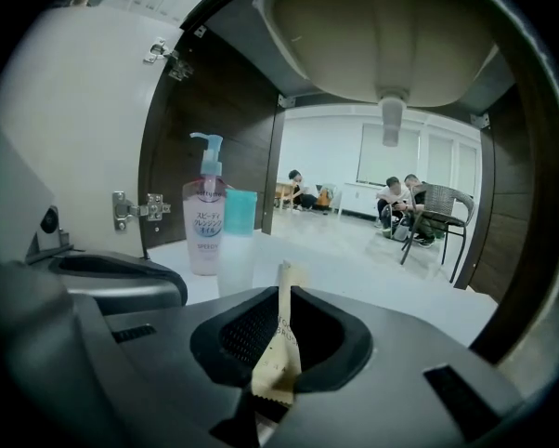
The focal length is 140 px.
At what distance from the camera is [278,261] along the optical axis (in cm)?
25.8

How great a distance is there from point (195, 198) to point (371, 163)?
13.340 ft

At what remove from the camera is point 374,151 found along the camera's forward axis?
2.91 metres

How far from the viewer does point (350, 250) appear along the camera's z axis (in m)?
1.03

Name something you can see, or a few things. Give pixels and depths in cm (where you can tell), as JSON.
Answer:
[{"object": "white bottle", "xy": [235, 242], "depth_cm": 9.4}, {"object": "packet", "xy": [279, 349]}, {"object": "pink bottle", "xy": [205, 224], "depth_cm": 16.5}]

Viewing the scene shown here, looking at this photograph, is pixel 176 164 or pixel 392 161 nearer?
pixel 176 164

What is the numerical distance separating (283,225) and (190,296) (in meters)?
1.39

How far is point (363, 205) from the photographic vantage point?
9.221 ft

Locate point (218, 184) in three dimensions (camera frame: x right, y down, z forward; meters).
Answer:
(-0.076, -0.048, 0.162)

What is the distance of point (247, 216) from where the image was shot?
0.10 metres

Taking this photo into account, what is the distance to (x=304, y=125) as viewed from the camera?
3646mm

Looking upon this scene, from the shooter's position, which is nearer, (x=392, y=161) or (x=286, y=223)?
(x=286, y=223)

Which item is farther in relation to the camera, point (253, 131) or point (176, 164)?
point (253, 131)

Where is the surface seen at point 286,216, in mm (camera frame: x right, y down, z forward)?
(103, -116, 2061)

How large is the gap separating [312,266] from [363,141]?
4124 millimetres

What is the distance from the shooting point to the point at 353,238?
53.57 inches

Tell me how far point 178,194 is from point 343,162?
3971 mm

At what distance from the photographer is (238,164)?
368 mm
